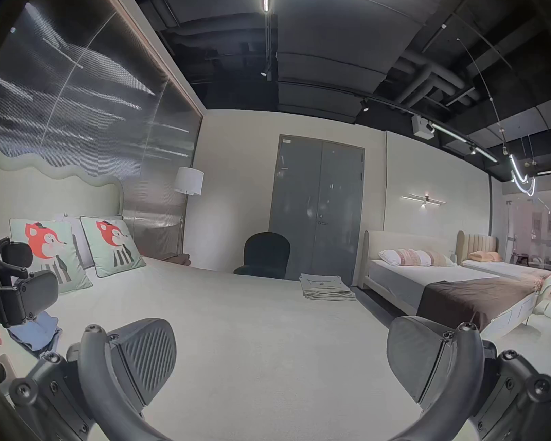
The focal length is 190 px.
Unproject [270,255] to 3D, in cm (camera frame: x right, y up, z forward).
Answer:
(-5.5, -36.1, 195.0)

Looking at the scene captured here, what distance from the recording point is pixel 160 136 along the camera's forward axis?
6.338 feet

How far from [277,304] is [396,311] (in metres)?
1.728

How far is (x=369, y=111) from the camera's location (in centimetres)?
289.9

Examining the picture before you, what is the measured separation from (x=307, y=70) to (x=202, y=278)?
243.0cm

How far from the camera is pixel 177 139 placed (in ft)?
7.692

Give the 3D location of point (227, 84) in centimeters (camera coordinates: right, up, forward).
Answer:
(-91.1, 250.1, 292.2)

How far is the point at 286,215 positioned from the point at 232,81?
2.655m

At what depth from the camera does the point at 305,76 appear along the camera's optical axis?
1979 millimetres

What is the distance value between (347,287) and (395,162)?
9.281ft

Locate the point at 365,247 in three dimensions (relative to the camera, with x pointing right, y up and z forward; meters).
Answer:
(1.390, -0.408, 2.772)

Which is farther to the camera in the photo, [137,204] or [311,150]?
[311,150]

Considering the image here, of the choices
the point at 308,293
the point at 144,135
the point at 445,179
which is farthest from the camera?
the point at 445,179

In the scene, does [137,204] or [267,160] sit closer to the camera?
[137,204]

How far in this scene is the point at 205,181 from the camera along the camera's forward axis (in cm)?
286.8

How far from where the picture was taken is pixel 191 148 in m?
2.774

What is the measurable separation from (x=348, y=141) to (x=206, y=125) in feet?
7.890

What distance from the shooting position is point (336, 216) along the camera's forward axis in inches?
113.73

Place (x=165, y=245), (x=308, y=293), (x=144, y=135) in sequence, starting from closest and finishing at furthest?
1. (x=308, y=293)
2. (x=144, y=135)
3. (x=165, y=245)

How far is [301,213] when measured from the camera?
9.480 feet

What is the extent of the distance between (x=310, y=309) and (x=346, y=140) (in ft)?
9.468

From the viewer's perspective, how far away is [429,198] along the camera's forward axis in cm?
282.0

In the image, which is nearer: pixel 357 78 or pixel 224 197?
pixel 357 78
